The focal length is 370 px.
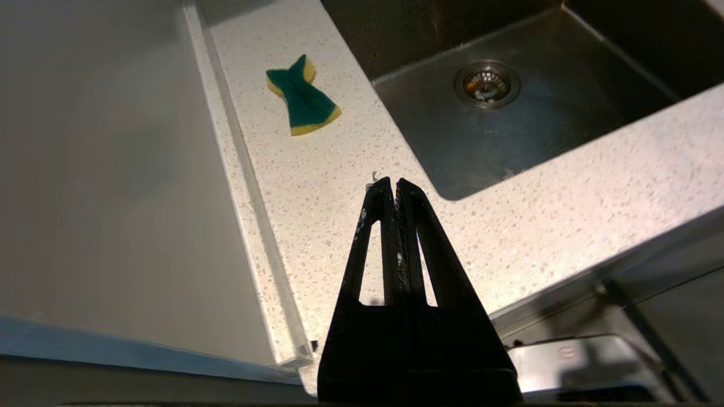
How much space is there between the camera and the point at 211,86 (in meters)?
0.366

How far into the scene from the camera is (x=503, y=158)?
0.575 metres

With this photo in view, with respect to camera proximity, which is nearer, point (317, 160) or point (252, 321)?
point (252, 321)

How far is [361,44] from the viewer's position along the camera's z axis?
24.29 inches

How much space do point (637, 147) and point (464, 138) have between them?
0.303 meters

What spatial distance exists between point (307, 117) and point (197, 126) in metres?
0.099

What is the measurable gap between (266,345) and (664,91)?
69.7 cm

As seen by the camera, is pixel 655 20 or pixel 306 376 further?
pixel 655 20

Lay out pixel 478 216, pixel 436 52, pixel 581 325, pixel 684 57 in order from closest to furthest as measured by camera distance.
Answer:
pixel 478 216 < pixel 684 57 < pixel 436 52 < pixel 581 325

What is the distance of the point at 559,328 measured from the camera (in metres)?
1.017

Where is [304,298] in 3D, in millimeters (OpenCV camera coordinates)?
(-46, 67, 275)

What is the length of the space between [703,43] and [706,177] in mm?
365

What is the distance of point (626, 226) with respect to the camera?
28.4 centimetres

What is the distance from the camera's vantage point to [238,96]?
36.8cm

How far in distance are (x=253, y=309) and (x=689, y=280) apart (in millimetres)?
870

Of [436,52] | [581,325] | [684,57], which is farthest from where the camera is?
[581,325]

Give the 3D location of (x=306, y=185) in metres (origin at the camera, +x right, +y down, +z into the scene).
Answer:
(-0.050, -0.020, 0.311)

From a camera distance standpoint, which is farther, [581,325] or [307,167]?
[581,325]

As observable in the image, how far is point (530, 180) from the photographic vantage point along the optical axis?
0.309 meters

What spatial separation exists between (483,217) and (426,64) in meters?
0.486

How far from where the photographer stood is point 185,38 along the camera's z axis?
0.386m

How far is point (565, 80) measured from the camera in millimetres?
626

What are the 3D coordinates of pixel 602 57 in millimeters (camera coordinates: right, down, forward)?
(413, -264, 635)
